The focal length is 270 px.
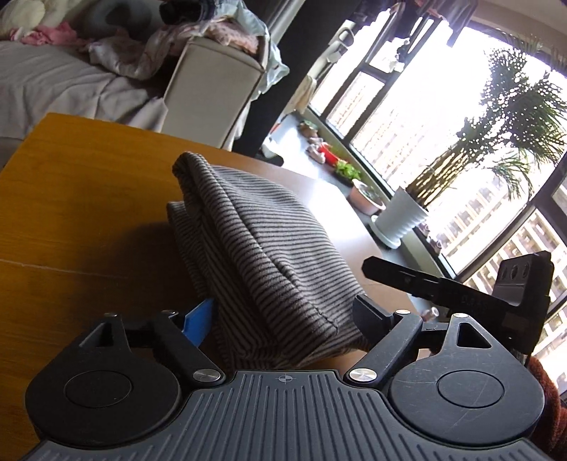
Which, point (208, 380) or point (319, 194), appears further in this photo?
point (319, 194)

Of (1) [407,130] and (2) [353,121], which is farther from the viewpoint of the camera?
(2) [353,121]

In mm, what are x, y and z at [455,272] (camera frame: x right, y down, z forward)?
(1366, 303, 1775)

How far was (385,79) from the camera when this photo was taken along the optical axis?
2.534 meters

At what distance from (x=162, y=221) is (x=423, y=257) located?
209.6 cm

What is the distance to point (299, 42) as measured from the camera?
1009 mm

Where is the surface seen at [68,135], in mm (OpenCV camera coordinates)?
(-281, -129, 242)

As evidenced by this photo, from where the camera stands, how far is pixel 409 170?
90.54 inches

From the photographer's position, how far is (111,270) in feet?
0.594

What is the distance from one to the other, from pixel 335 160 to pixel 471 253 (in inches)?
60.96

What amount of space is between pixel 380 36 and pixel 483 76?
63.58 inches

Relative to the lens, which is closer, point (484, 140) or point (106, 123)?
point (106, 123)

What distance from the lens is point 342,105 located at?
3.159 metres

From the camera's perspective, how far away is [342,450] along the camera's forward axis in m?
0.038

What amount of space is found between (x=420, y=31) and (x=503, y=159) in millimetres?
1897

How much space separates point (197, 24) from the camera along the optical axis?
526 mm

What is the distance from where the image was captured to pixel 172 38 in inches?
21.36

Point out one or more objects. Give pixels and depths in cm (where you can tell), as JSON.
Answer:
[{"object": "striped garment", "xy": [255, 248]}, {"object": "wooden worktop", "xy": [82, 199], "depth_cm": 20.4}]
